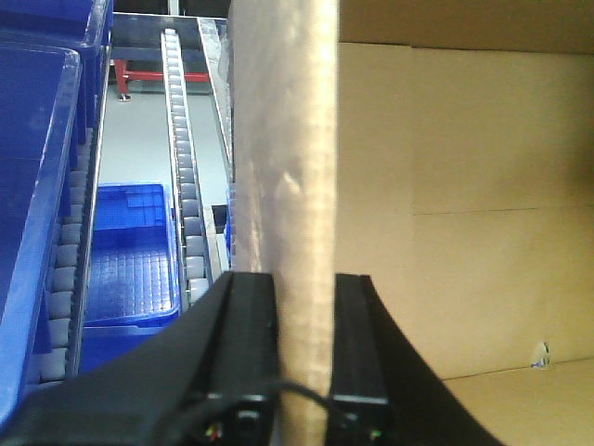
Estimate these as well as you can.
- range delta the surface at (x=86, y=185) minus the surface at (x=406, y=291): 11.1 inches.
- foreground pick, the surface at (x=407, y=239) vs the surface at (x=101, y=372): The surface at (x=101, y=372).
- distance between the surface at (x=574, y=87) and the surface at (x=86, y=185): 22.2 inches.
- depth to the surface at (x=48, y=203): 15.2 inches.
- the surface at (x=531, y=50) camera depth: 14.5 inches.
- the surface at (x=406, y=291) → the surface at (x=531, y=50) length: 8.4 inches.
